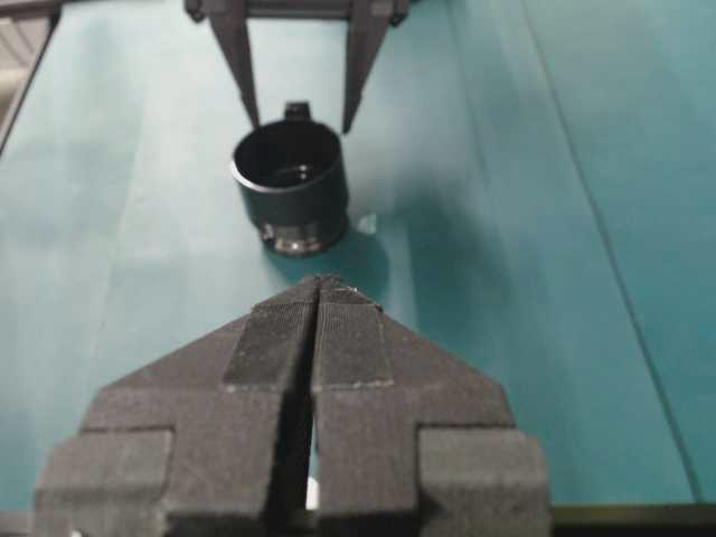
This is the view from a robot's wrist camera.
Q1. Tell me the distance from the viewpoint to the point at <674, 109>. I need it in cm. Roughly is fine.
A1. 53 cm.

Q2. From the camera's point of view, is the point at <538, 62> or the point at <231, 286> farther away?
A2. The point at <538, 62>.

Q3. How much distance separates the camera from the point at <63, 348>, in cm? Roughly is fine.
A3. 45 cm.

